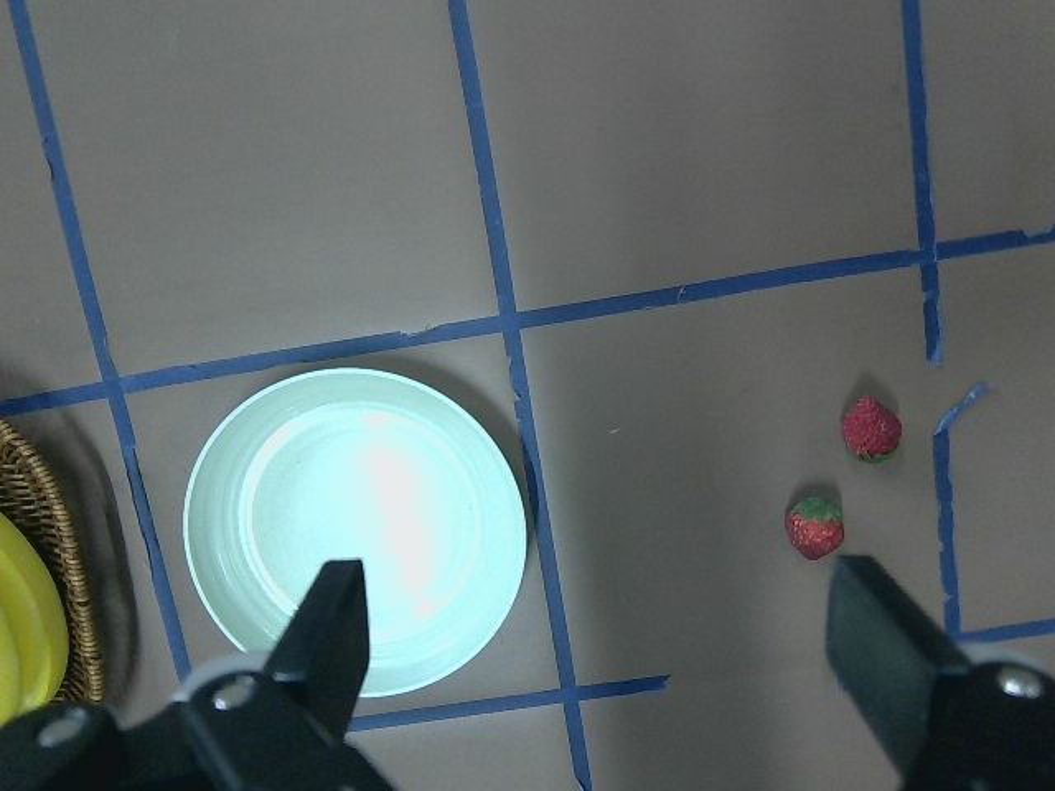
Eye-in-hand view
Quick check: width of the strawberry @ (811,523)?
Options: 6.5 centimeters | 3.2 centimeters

3.2 centimeters

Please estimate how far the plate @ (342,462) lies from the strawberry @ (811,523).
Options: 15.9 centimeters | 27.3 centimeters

27.3 centimeters

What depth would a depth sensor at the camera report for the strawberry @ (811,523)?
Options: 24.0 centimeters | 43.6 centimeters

43.6 centimeters

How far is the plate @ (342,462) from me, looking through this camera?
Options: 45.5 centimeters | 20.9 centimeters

45.5 centimeters

